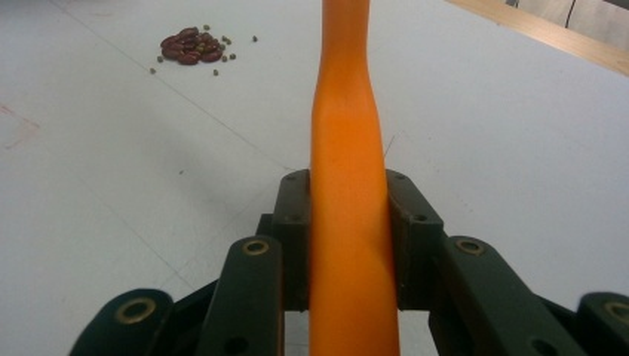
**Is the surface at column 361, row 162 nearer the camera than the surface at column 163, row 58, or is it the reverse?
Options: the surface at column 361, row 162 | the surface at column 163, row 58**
the surface at column 361, row 162

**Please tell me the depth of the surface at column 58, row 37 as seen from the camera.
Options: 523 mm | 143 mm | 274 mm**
274 mm

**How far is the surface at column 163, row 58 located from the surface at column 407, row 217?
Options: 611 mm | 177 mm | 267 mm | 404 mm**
267 mm

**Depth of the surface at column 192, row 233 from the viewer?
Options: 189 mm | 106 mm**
189 mm

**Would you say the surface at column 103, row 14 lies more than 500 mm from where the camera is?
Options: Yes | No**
No

